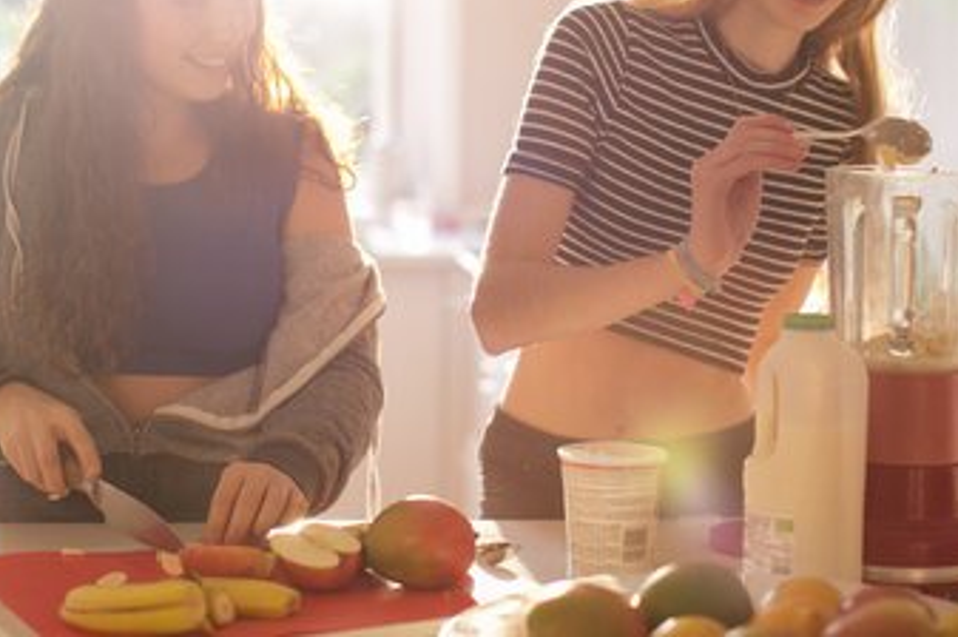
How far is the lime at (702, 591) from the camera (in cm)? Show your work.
Opposite edges: (635, 600), (751, 596)
Real size ≈ 7.5 cm
Size in pixels = √((751 − 635)² + (600 − 596)²) = 116 px
Focal length ≈ 1650 px
Depth = focal length × real size ÷ size in pixels = 1650 × 7.5 ÷ 116 = 106.7 cm
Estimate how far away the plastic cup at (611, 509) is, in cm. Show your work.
Opposite edges: (611, 441), (612, 576)
Real size ≈ 10.5 cm
Size in pixels = √((612 − 611)² + (576 − 441)²) = 135 px
Depth = focal length × real size ÷ size in pixels = 1650 × 10.5 ÷ 135 = 128.3 cm
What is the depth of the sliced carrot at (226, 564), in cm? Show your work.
Opposite edges: (180, 560), (273, 563)
Real size ≈ 6.9 cm
Size in pixels = √((273 − 180)² + (563 − 560)²) = 93 px
Depth = focal length × real size ÷ size in pixels = 1650 × 6.9 ÷ 93 = 122.4 cm
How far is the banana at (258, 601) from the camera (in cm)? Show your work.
Opposite edges: (204, 588), (299, 592)
Real size ≈ 6.7 cm
Size in pixels = √((299 − 204)² + (592 − 588)²) = 95 px
Depth = focal length × real size ÷ size in pixels = 1650 × 6.7 ÷ 95 = 116.4 cm
